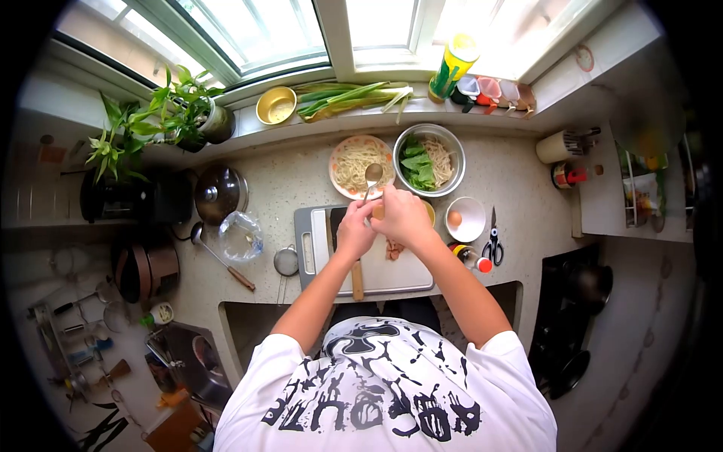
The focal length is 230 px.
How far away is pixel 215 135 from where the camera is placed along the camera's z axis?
1.822 ft

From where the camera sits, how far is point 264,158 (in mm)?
748

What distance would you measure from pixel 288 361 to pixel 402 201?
34.3cm

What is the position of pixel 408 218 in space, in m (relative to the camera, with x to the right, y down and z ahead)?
(0.090, -0.004, 0.384)

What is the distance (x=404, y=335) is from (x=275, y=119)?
0.635m

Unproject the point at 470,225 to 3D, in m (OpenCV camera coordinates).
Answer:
(0.358, 0.014, 0.660)

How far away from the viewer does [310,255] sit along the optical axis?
2.416 feet

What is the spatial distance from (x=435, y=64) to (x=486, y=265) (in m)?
0.533

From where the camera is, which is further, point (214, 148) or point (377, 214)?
point (214, 148)

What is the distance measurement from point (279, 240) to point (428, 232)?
0.523 meters

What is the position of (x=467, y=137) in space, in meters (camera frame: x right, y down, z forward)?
(0.387, -0.288, 0.696)

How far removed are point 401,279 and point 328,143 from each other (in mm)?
494

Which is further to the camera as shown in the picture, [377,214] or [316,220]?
[316,220]

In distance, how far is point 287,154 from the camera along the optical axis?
29.20 inches

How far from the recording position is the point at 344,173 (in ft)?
2.262

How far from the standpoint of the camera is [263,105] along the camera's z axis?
22.45 inches

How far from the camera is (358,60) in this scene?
521mm

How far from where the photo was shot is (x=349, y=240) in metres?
0.480

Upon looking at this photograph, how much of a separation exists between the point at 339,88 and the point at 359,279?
55.4 cm

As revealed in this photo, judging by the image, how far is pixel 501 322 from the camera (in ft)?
1.042
